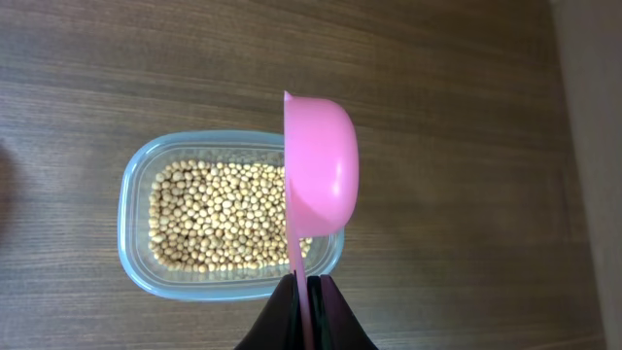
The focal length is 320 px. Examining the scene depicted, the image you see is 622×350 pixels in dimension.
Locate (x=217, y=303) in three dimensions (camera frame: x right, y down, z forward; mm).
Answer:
(-81, 115, 280)

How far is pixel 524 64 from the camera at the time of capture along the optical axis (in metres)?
0.45

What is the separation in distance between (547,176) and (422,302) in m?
0.26

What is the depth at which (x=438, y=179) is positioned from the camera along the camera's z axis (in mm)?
371

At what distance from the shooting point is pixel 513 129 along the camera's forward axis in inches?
16.50

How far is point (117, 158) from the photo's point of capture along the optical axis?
0.27m

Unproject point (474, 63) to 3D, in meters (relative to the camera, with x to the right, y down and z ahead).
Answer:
(0.223, -0.148, 0.418)

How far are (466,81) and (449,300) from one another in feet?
0.90

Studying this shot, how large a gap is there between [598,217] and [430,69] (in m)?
0.32

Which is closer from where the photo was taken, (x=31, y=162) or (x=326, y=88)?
(x=31, y=162)

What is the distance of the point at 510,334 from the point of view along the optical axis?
0.37m

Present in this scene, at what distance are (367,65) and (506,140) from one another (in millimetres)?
214

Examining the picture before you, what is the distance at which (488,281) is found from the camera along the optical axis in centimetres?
36.8

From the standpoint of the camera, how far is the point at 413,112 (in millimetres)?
375

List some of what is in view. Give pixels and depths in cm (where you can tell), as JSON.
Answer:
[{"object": "clear tub", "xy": [136, 194]}, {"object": "pink scoop", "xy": [321, 166], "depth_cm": 9.7}]

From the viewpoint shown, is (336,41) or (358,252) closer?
(358,252)

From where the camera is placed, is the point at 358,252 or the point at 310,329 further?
the point at 358,252

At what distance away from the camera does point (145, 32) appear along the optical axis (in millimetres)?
298
